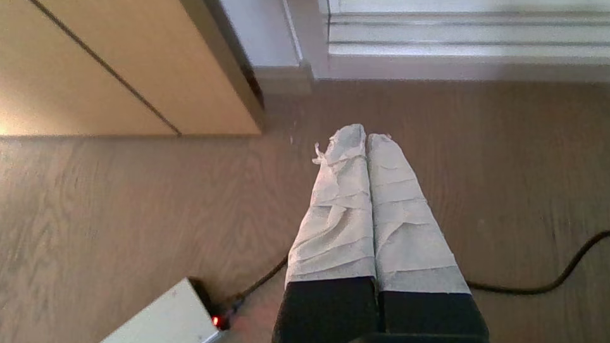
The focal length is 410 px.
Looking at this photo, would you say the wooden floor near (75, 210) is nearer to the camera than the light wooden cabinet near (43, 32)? Nope
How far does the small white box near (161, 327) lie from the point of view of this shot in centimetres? 62.0 cm
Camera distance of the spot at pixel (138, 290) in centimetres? 69.7 cm
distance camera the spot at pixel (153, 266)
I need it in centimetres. 70.8 cm
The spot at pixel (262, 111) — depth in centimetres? 73.8 cm
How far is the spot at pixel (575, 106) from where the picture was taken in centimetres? 71.2 cm
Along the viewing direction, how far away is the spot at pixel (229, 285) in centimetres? 68.4 cm
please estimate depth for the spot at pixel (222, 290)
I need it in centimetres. 68.3 cm
